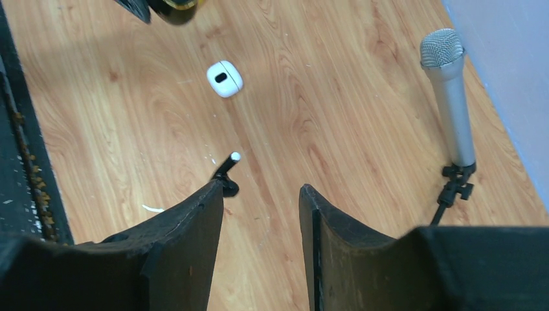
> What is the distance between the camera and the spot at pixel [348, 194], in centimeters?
Around 43.3 cm.
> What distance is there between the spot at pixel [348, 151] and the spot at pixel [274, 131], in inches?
Around 4.9 in.
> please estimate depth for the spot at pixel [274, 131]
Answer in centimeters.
Around 43.5 cm.
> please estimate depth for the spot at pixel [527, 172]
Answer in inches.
Around 18.9 in.
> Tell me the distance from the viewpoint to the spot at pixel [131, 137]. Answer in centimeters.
Around 40.6 cm.
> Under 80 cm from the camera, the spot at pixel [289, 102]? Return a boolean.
True
